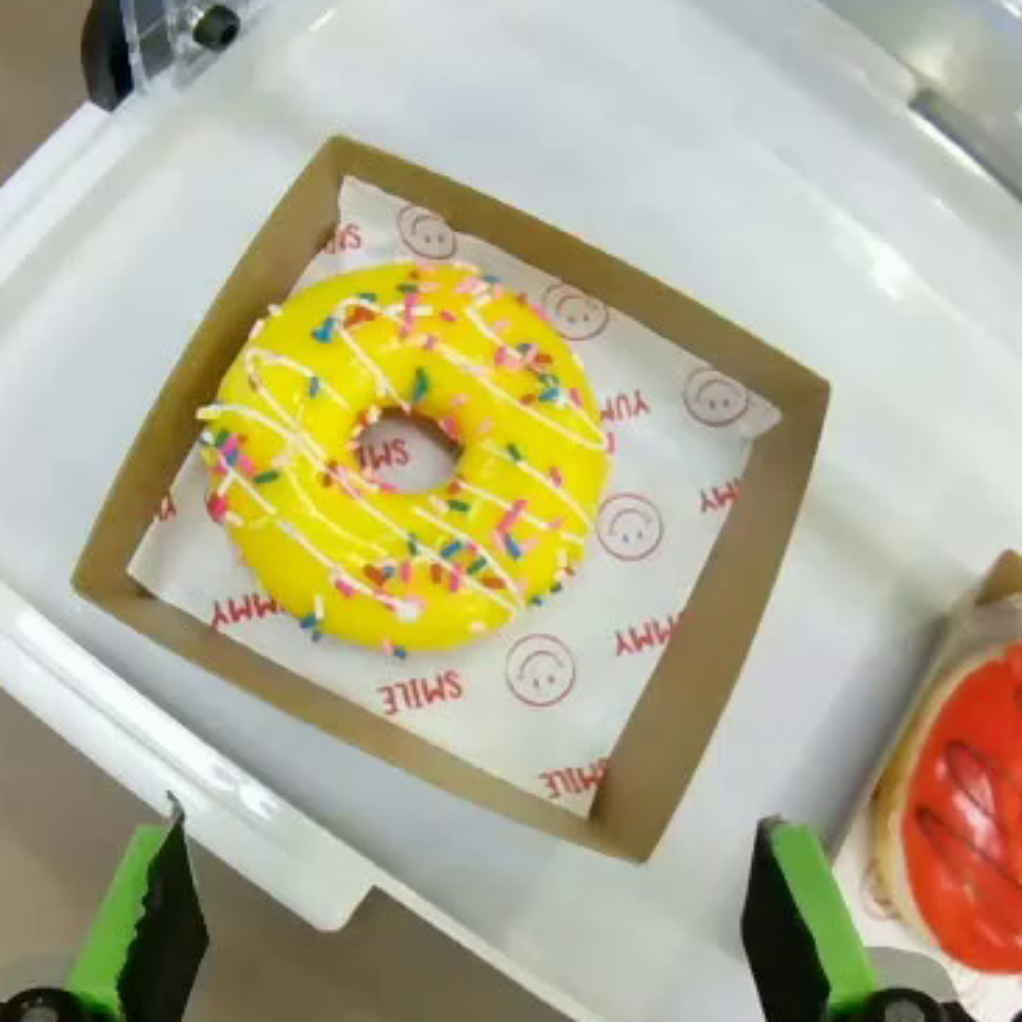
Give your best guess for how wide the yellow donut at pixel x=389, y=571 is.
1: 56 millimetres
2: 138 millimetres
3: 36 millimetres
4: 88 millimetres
4
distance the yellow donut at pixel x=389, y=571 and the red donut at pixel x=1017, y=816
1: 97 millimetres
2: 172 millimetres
2
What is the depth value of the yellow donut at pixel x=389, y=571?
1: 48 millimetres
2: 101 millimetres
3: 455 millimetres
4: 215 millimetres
4
